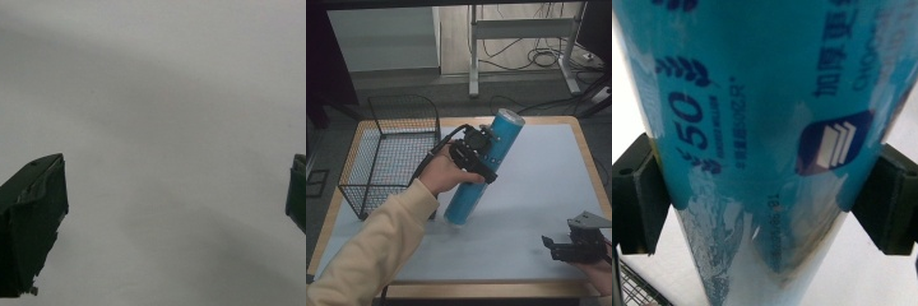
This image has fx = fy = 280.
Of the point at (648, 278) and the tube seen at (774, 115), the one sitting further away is the point at (648, 278).
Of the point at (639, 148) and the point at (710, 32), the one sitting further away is the point at (639, 148).
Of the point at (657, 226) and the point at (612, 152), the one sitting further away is the point at (612, 152).
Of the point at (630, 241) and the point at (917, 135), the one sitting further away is the point at (917, 135).
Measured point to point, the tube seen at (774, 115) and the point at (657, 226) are 5.6 centimeters apart.
